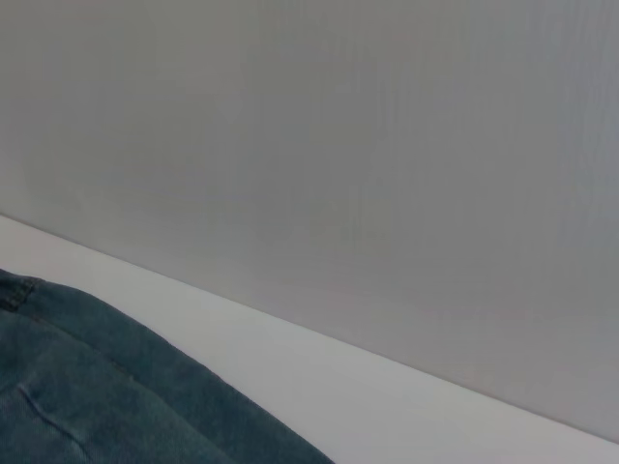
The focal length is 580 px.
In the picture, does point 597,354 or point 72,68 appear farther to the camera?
point 72,68

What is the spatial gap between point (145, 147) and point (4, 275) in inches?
5.88

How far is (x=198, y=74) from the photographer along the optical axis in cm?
42.3

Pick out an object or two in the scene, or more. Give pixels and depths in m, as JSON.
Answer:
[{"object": "plain wall", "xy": [338, 145], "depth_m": 0.384}, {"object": "shorts", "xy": [98, 396], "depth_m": 0.362}]

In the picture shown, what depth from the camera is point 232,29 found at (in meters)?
0.393

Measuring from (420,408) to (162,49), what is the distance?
31.0cm

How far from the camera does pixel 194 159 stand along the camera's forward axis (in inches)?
18.06

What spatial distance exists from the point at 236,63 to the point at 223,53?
0.012 metres

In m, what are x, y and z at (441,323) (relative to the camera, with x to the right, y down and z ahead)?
(0.085, 0.061, 0.397)

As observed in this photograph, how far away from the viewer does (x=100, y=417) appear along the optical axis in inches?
13.68

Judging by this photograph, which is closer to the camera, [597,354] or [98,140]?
[597,354]

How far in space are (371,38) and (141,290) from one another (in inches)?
11.35

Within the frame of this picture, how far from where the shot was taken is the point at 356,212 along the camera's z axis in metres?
0.398

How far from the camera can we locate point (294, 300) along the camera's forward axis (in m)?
0.460

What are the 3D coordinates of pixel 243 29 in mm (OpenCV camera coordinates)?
(-48, -135, 389)

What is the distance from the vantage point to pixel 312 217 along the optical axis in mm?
419

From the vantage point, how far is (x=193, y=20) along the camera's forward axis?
0.407m
